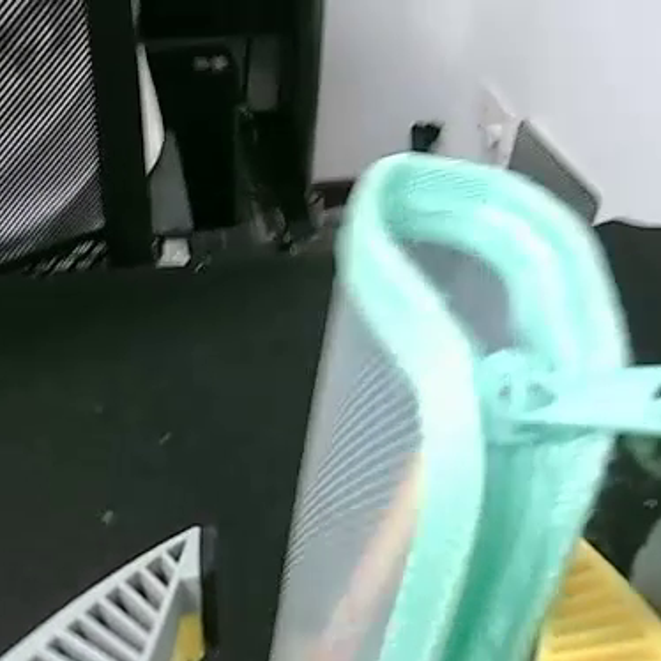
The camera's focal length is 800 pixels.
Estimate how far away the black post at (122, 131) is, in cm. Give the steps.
Physical size ≈ 3.2 cm
Edges: (97, 134), (141, 130)
Size in pixels = √((141 − 97)² + (134 − 130)²) = 44 px
Depth = focal length × physical size / size in pixels = 800 × 3.2 / 44 = 58.2 cm
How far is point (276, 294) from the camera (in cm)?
46.3
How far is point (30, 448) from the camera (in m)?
0.38
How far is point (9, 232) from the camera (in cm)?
64.0
